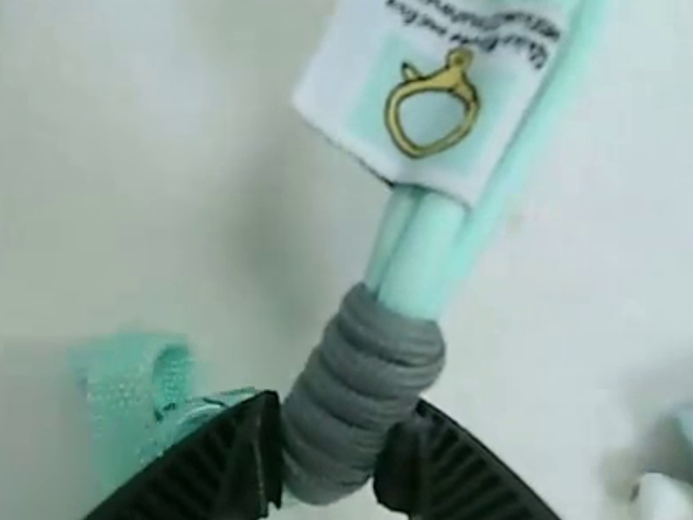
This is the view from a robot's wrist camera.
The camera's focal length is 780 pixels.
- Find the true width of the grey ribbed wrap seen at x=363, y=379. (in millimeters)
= 17
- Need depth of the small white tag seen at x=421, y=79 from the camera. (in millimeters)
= 117
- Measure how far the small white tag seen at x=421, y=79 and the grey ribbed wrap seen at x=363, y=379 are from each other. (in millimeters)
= 46
